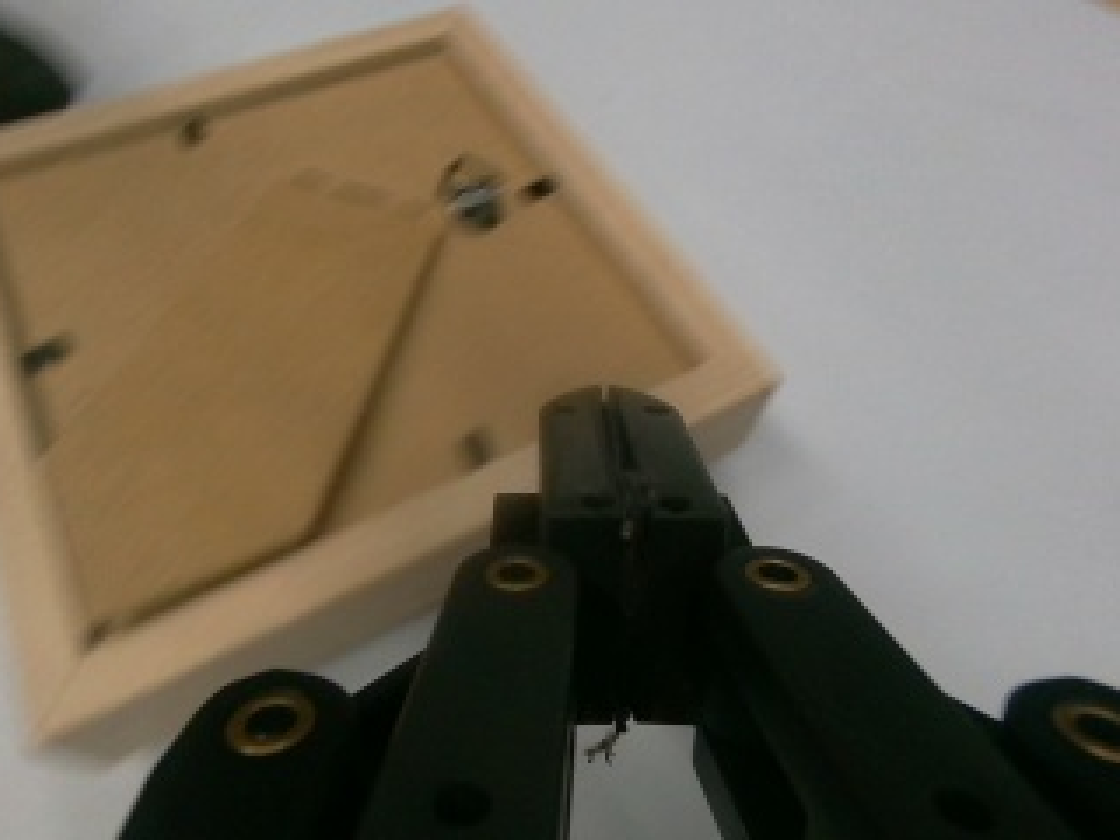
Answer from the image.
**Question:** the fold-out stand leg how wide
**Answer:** 62 mm

